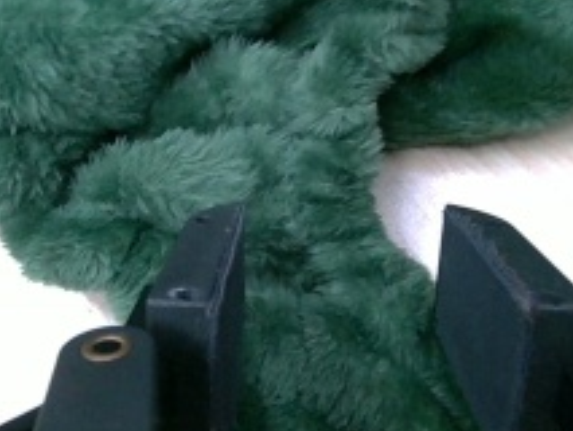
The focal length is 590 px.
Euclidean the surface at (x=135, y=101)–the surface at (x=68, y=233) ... 0.031 m
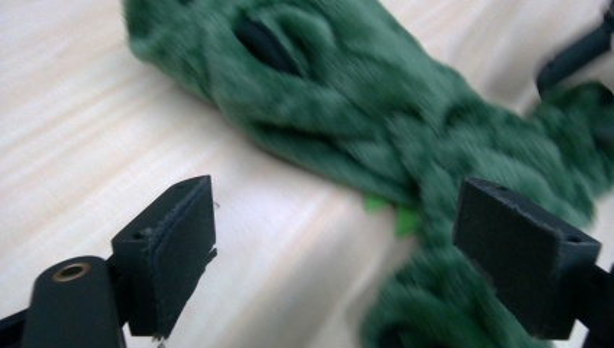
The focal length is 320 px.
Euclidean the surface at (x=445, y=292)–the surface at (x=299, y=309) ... 0.063 m
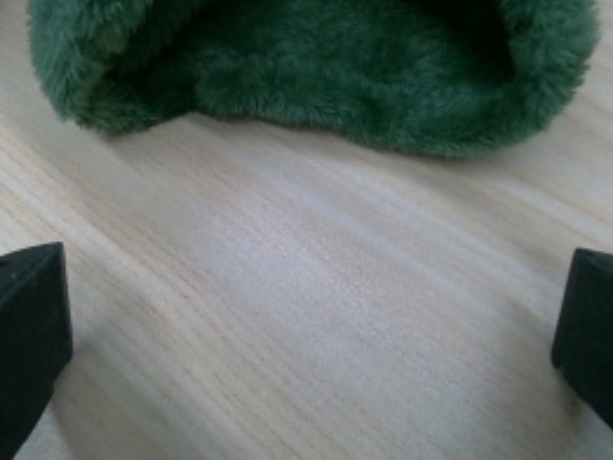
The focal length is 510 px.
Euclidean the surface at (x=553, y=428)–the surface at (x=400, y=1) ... 0.100 m
